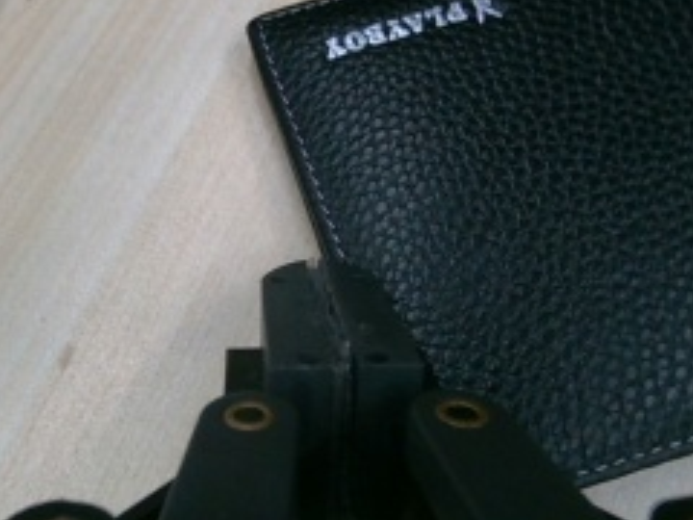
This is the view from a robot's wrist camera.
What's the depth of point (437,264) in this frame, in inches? Around 4.4 inches
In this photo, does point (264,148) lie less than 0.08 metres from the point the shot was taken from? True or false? False
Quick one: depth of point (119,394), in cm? Around 11.0 centimetres
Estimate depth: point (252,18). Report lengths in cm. Around 13.7 centimetres
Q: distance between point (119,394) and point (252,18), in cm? Around 8.5 centimetres
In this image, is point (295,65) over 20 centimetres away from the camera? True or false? False
